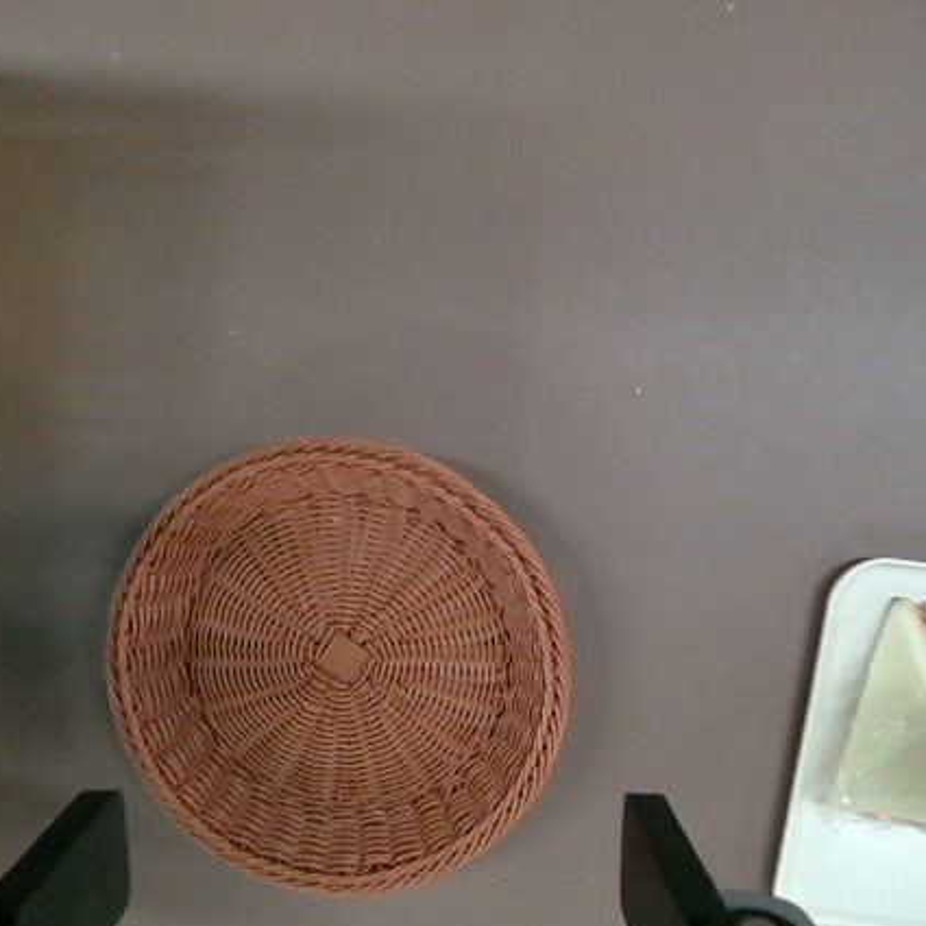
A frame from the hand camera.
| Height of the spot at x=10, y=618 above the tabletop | 0 cm |
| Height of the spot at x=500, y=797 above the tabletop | 5 cm |
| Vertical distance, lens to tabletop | 56 cm |
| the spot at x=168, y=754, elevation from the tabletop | 4 cm |
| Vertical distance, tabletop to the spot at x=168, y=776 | 5 cm |
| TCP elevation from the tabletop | 40 cm |
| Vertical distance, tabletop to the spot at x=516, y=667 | 2 cm |
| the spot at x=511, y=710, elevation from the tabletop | 2 cm |
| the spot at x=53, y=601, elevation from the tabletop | 0 cm |
